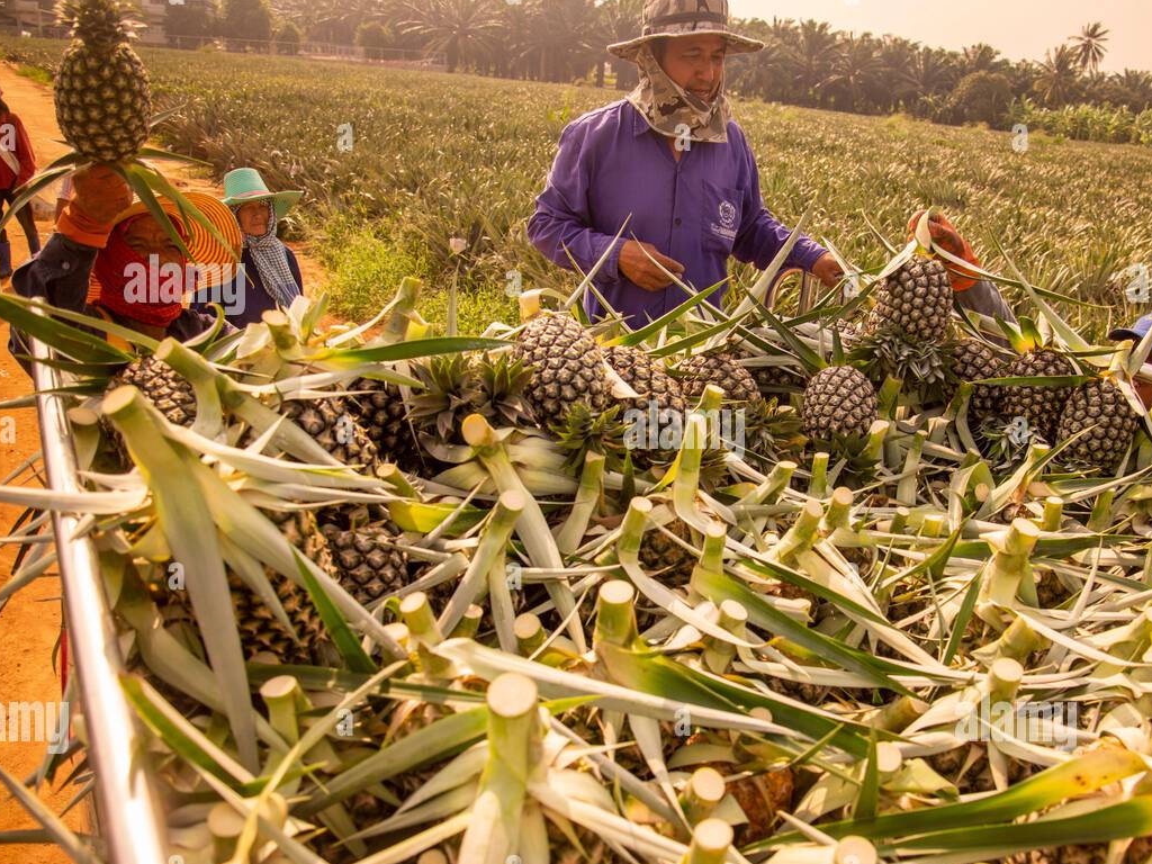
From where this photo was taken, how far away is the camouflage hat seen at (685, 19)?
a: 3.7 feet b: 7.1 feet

b

